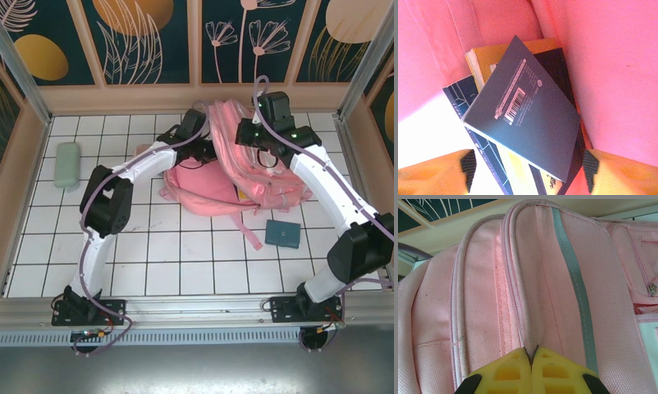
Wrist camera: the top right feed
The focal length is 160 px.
The navy book located at 458,95 sits 3.7 inches from the gripper's fingertips.
In the end effector's frame, the yellow book located at 489,57's up/down displacement from the approach line is 1.5 inches up.
The forward distance from the fingertips along the gripper's pointing direction to the yellow book located at 489,57 is 3.6 inches.
